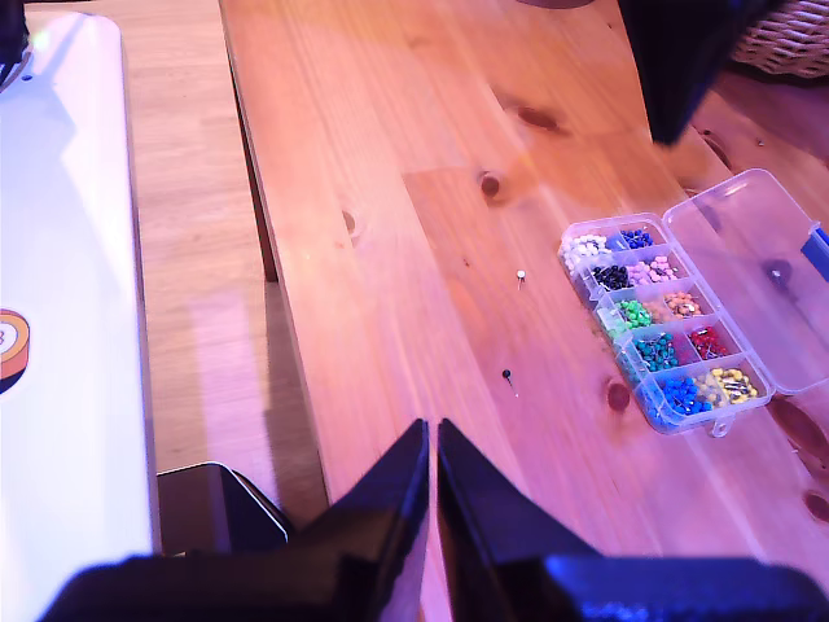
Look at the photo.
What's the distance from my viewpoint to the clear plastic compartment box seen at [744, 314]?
339 mm
